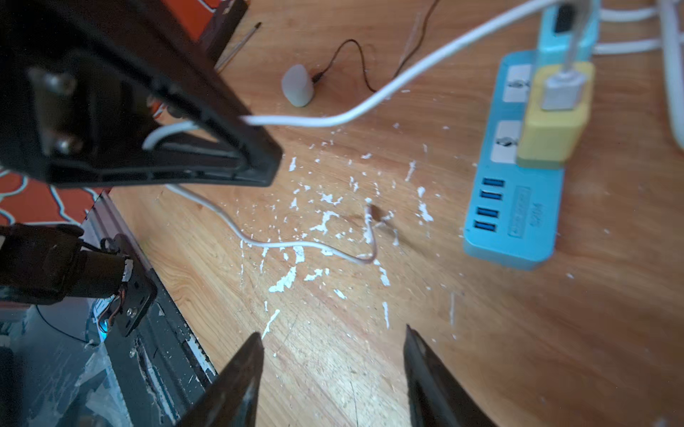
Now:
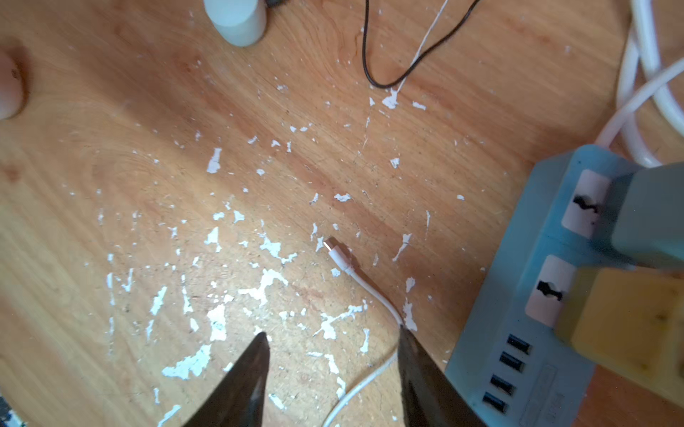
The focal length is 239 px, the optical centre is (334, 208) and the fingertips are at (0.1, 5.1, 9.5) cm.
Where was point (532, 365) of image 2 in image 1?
[508, 192]
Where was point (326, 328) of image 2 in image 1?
[367, 236]
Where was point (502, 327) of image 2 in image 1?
[477, 176]
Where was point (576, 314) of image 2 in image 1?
[520, 140]
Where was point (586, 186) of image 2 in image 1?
[515, 75]
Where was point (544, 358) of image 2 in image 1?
[517, 185]
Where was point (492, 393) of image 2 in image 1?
[481, 220]
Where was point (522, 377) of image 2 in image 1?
[502, 202]
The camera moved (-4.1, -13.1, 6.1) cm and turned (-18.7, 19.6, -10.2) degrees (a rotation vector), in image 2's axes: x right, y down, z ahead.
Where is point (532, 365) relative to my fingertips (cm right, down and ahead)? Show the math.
Match in image 1: (508, 192)
Lens distortion: small
With the camera's turn undone = (508, 192) rotated by (18.7, -19.6, 10.2) degrees = (417, 140)
Shift in y = 140 - 365 = -225 px
Pixels from centre = 140 - 208 = -68 px
Depth = (focal length · move down - pixels from centre · move ahead) / shift = (239 · (-13.1) - (-68) · 6.1) / (-225) = (-3130.9 - (-414.8)) / (-225) = -2716.1 / (-225) = 12.1 cm
Right of the camera ≈ 10.0 cm
Down from the camera ≈ 7.4 cm
Offset = (right, down, depth) - fingertips = (10.0, 7.4, 12.1) - (0.1, 5.1, 9.5) = (9.9, 2.3, 2.6) cm
Between the fingers? no
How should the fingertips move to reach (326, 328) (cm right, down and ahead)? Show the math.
Match in image 1: (367, 236)
Lens distortion: small
With the camera's turn undone = (367, 236) rotated by (18.7, -19.6, 10.2) degrees = (285, 155)
Shift in y = 155 - 328 = -173 px
Pixels from centre = 155 - 208 = -53 px
Depth = (focal length · move down - pixels from centre · move ahead) / shift = (239 · (-13.1) - (-53) · 6.1) / (-173) = (-3130.9 - (-323.3)) / (-173) = -2807.6 / (-173) = 16.2 cm
Right of the camera ≈ -0.5 cm
Down from the camera ≈ 7.6 cm
Offset = (right, down, depth) - fingertips = (-0.5, 7.6, 16.2) - (0.1, 5.1, 9.5) = (-0.6, 2.5, 6.7) cm
Between the fingers? no
